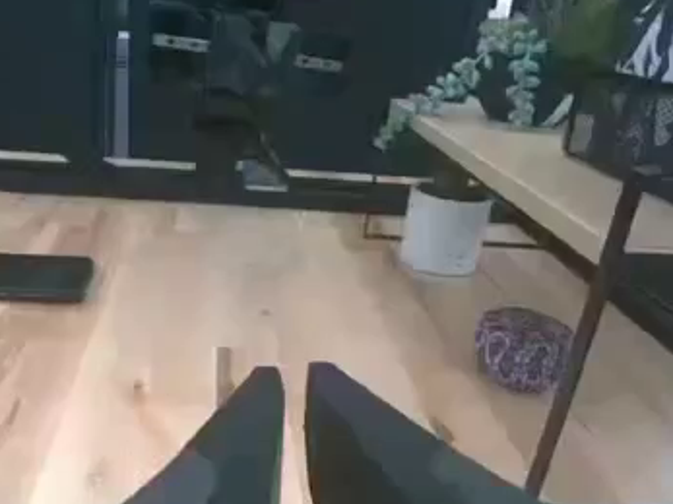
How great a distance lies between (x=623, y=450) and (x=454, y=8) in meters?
1.128

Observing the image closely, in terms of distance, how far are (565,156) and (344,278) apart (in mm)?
213

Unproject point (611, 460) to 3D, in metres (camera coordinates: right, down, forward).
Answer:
(0.158, 0.123, 0.393)

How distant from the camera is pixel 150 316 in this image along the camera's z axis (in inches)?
18.21

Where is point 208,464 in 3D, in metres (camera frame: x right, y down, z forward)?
(-0.014, 0.023, 0.067)

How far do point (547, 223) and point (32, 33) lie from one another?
137.2 centimetres

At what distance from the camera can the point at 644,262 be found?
0.278 meters

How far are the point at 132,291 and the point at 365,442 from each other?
0.457 metres

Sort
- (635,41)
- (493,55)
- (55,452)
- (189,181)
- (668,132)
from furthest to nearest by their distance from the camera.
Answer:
(189,181) → (493,55) → (635,41) → (668,132) → (55,452)

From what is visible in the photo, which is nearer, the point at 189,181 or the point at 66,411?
the point at 66,411

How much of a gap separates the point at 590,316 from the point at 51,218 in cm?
53.2

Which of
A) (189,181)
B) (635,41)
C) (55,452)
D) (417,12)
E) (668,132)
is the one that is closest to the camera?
(55,452)

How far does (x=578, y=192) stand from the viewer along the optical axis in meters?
0.359

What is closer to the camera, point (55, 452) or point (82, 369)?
point (55, 452)

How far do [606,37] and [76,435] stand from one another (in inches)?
18.36

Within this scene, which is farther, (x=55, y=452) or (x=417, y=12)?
(x=417, y=12)

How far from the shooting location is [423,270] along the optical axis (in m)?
0.622

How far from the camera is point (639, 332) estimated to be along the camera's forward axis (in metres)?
0.562

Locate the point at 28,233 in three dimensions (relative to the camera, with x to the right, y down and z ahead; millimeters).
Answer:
(-304, -19, 581)

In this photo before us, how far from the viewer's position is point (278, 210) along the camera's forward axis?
0.736 meters

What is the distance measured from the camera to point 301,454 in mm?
348

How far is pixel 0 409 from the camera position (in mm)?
336

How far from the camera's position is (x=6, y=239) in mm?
560
